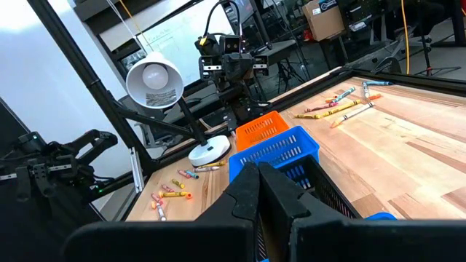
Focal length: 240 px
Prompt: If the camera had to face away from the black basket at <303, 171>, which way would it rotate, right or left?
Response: left

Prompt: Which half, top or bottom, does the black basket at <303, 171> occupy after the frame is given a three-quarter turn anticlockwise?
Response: bottom

